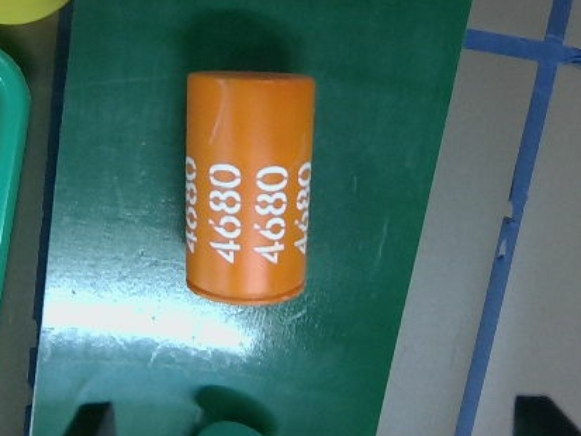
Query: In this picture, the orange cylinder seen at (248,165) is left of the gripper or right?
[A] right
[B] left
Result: B
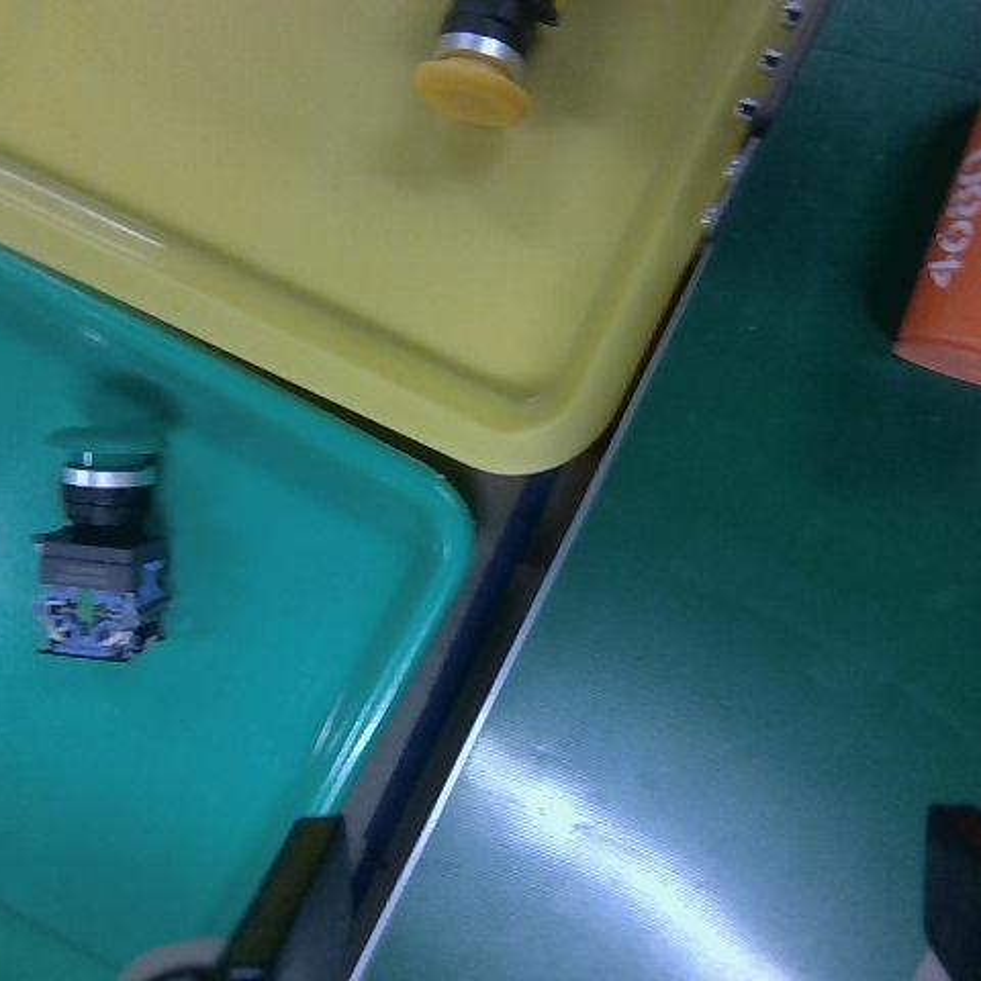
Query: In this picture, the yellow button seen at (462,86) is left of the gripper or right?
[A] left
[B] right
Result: A
